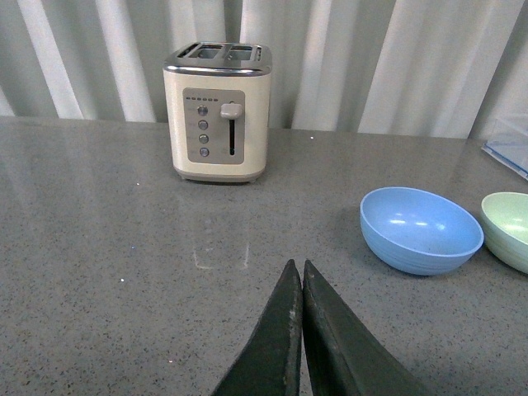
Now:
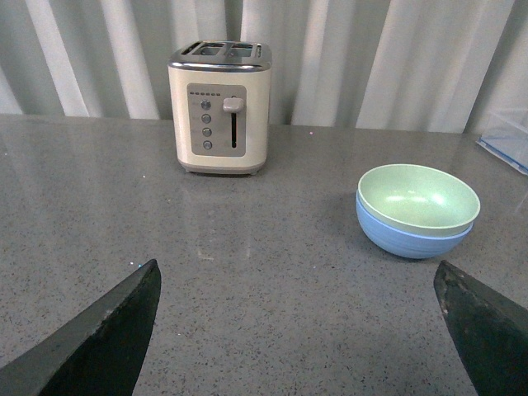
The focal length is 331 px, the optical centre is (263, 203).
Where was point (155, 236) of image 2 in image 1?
[148, 249]
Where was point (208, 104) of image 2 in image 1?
[205, 110]
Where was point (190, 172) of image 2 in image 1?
[186, 180]
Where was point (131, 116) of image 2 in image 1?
[126, 119]
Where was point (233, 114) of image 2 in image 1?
[231, 120]
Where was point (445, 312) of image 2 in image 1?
on the gripper
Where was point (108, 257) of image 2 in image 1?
[97, 273]
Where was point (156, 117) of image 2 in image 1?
[152, 120]
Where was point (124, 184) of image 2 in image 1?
[117, 192]
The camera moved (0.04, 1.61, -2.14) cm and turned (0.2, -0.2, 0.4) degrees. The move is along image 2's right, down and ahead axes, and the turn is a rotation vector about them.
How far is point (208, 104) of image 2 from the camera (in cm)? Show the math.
Match in image 1: (205, 110)
Lens distortion: small
With the camera's turn undone = (205, 110) rotated by (-0.2, 0.2, -0.4) degrees = (206, 112)
Disparity in y = 112 − 104 = 8 px, too small to triangulate
Estimated depth ≈ 46.6 cm
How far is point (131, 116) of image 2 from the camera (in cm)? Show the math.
Match in image 1: (126, 119)
Lens distortion: small
With the camera's turn undone = (126, 119) rotated by (-0.2, 0.2, -0.4) degrees = (127, 121)
Disparity in y = 121 − 116 = 5 px, too small to triangulate
Estimated depth ≈ 78.2 cm
